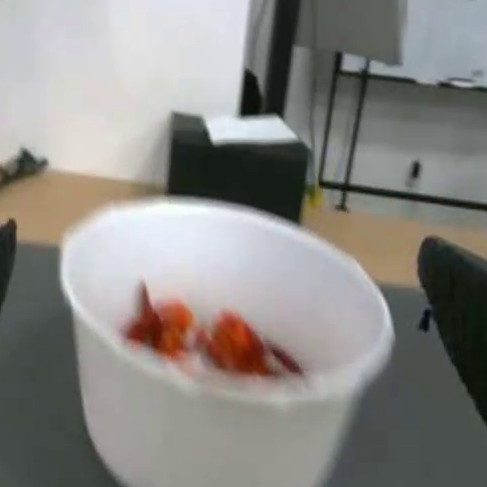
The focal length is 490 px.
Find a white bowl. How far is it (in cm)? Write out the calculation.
Location: (216, 453)
Opposite edges: (61, 284), (346, 429)
Size in pixels = √((346 - 61)² + (429 - 284)²) = 320 px
Real size ≈ 19.7 cm
Distance = focal length × real size / size in pixels = 490 × 19.7 / 320 = 30.2 cm
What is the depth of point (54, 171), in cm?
81.9
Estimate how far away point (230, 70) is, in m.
0.79
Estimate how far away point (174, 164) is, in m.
0.69
